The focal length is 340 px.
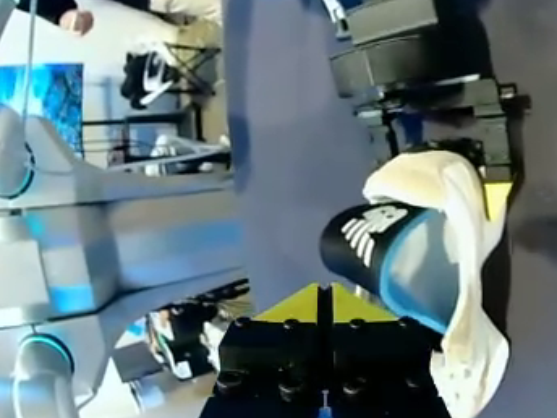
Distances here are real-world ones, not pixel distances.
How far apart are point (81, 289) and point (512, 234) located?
698 mm

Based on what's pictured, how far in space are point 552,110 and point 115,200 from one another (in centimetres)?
84.4

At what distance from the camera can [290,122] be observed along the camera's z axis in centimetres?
45.7

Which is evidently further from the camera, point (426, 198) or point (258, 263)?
point (258, 263)

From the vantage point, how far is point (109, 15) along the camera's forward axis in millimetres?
2332

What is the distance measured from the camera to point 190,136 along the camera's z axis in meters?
2.656

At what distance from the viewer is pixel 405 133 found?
1.023 feet

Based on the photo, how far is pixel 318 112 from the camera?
410mm

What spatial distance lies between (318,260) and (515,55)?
0.339m

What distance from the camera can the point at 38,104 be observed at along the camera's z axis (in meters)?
1.998

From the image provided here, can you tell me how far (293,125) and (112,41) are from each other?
8.969ft

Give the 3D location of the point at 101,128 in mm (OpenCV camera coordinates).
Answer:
(-1462, -591, 2459)

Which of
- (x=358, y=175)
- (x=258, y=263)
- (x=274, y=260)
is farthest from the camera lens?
(x=258, y=263)

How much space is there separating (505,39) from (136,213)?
80.6cm

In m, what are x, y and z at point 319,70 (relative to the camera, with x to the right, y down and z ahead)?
(0.049, -0.171, 0.396)

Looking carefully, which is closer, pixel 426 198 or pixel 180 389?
pixel 426 198

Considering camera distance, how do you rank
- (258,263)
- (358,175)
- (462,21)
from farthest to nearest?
(258,263), (358,175), (462,21)

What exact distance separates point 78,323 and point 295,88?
640 mm

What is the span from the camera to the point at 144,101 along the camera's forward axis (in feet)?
7.059

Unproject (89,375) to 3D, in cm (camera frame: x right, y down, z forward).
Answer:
(-43.0, 38.2, 61.7)

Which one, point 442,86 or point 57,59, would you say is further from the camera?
point 57,59

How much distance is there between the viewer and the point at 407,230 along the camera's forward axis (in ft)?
0.619

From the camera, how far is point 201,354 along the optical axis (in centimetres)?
249.2
